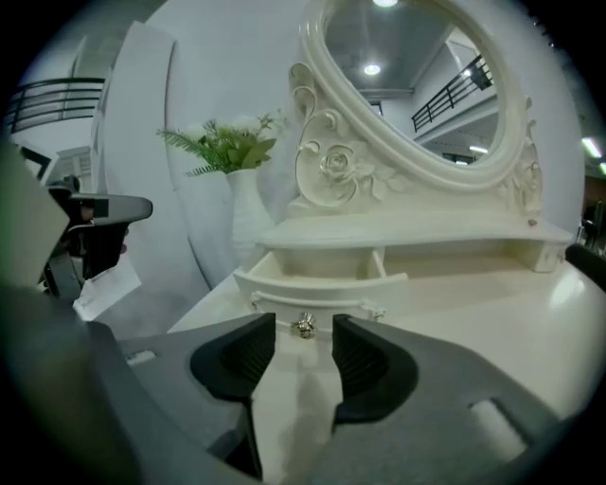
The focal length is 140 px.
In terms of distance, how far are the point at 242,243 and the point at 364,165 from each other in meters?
0.26

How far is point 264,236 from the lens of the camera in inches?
8.10

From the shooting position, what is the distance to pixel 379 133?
0.619 ft

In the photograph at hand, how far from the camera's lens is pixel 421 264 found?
0.22m

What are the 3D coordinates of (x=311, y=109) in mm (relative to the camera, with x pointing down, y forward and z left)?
(-249, 212, -13)

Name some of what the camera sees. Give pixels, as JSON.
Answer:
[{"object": "small metal knob", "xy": [303, 327]}]

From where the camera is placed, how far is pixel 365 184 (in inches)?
9.39

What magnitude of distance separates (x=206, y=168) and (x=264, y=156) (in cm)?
11.6

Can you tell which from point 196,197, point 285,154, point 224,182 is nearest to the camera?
point 285,154

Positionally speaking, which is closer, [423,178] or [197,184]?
[423,178]

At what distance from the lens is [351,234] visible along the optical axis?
16.6 cm

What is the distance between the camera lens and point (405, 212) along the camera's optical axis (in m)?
0.23

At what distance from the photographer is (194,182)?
0.40 metres

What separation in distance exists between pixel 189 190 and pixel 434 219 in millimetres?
678

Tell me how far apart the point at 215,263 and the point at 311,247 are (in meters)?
0.51

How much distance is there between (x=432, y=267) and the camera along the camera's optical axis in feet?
0.69

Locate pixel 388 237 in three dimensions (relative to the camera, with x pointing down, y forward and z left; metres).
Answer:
(-0.005, 0.145, -0.093)

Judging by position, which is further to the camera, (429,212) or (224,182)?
(224,182)
